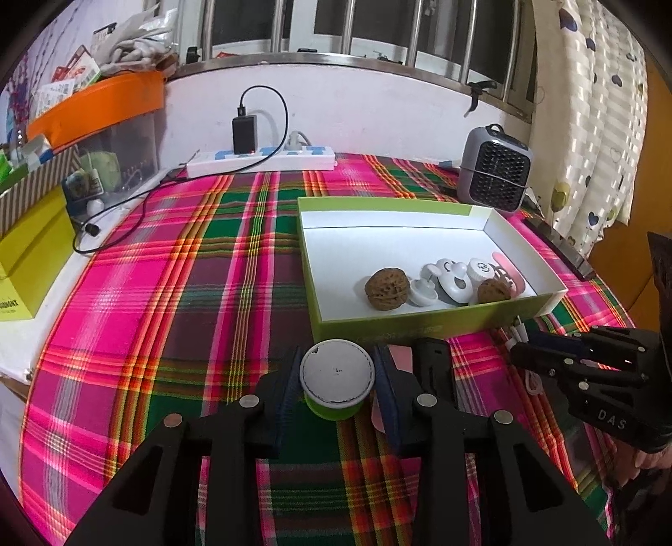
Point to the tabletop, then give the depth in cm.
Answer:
[210,294], 18.4 cm

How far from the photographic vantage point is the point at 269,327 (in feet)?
0.552

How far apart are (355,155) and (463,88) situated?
12.62 inches

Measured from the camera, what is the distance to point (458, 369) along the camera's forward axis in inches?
6.08

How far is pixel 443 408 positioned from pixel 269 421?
5.7 centimetres

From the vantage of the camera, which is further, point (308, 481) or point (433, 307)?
point (433, 307)

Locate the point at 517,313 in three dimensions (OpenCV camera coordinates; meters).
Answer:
(0.148, 0.023, 0.172)

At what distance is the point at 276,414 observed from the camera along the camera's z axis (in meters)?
0.075

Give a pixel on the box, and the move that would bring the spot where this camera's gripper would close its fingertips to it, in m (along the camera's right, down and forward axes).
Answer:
(441, 326), offset (0.068, -0.009, 0.024)

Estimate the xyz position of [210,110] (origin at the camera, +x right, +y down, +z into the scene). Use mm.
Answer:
(-251, -350, 385)

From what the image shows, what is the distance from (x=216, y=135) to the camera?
42.5 cm

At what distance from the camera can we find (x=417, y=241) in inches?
10.16

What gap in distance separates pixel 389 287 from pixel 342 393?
0.284ft

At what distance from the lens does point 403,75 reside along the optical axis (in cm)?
39.3

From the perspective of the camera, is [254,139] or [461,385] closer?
[461,385]

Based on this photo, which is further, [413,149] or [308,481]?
[413,149]

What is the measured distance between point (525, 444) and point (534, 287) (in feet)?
0.787

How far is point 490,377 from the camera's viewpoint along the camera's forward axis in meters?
0.150

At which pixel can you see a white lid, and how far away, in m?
(337, 374), 0.110 m

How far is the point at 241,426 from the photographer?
0.066 meters
